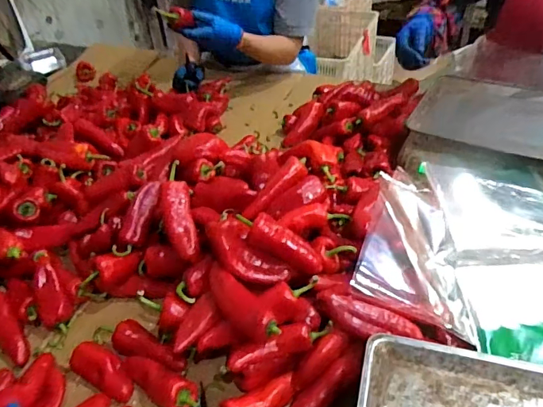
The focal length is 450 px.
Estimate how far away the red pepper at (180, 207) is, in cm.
67.9
